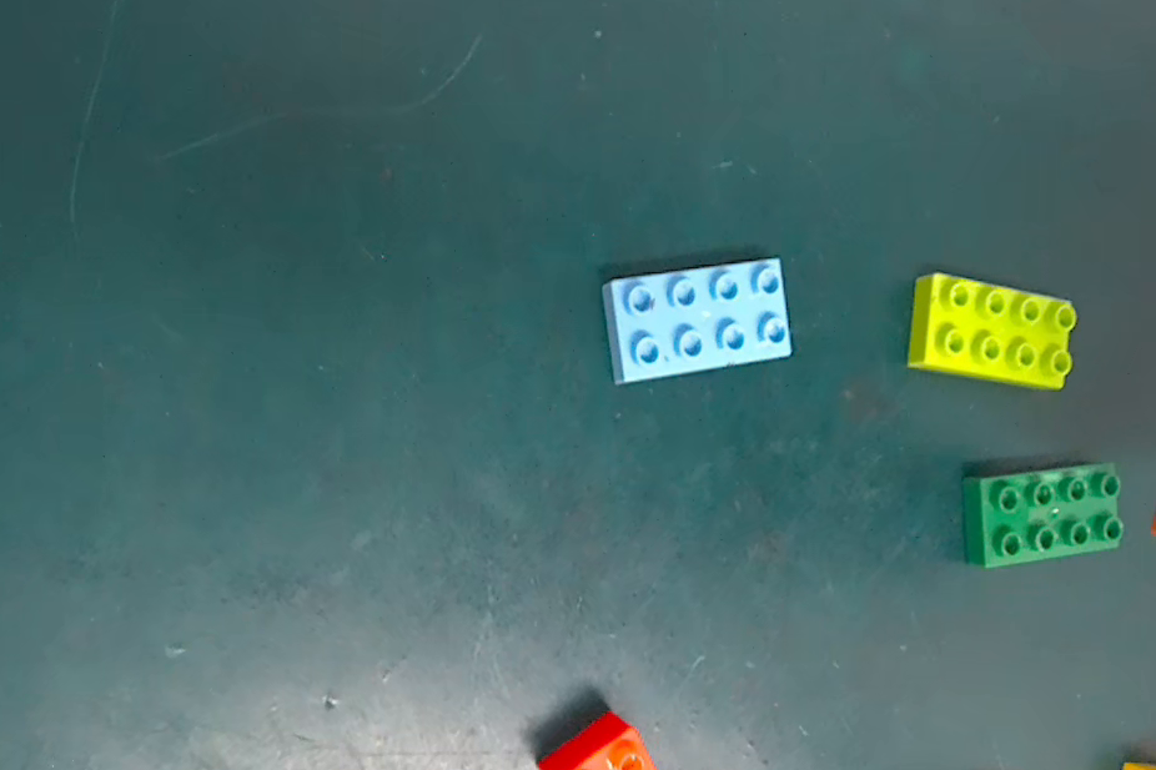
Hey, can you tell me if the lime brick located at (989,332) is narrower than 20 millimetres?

no

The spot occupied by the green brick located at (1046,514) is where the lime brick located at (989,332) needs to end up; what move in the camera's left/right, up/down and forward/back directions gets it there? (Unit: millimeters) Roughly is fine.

right 24 millimetres; down 63 millimetres; forward 4 millimetres

